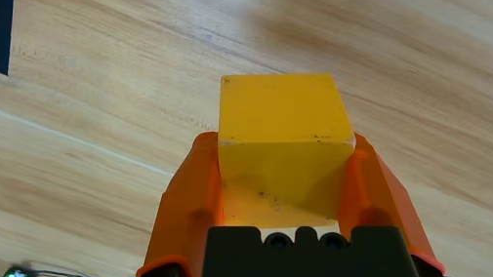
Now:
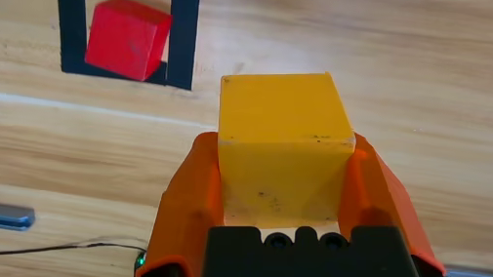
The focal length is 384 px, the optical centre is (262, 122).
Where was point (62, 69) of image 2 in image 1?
out of view
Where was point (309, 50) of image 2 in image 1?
[160, 62]
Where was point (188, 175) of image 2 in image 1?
on the gripper
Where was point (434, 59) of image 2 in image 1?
hidden
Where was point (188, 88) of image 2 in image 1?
[4, 72]
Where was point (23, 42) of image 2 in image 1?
out of view
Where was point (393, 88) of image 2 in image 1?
hidden
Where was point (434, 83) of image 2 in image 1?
hidden
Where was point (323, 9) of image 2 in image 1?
[181, 14]
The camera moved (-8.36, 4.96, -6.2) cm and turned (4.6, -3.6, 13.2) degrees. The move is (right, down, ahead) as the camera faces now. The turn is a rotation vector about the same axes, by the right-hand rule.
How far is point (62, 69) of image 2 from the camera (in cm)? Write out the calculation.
In image 1: out of view, so can't triangulate
Estimated depth ≈ 29.6 cm
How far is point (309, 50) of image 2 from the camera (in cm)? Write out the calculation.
In image 1: (160, 62)
Lens distortion: small
Without the rotation = (160, 62) rotated by (-4.6, 3.6, -13.2) degrees = (179, 115)
Disparity in x = 179 - 309 = -130 px
Pixels from centre = 179 - 262 = -83 px
Depth = (focal length * move right - pixels from centre * move ahead) / disparity = (384 * (-8.36) - (-83) * (-6.2)) / (-130) = (-3210.24 - 514.6) / (-130) = -3724.84 / (-130) = 28.7 cm
